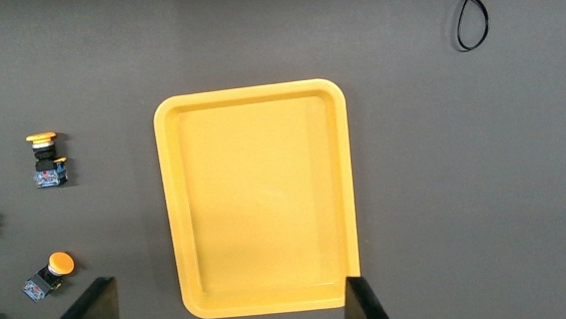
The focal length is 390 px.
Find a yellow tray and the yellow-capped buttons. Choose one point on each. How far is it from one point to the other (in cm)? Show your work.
Yellow tray: at (166, 173), depth ≈ 55.4 cm
Yellow-capped buttons: at (46, 157), depth ≈ 56.7 cm
Gap across the image ≈ 18.2 cm
Depth gap = 56.7 − 55.4 = 1.3 cm
Distance = √(gap across the image² + depth gap²) = √(18.2² + 1.3²) = 18.2 cm
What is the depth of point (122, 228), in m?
0.60
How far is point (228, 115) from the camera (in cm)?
56.1
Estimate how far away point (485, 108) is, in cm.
54.3
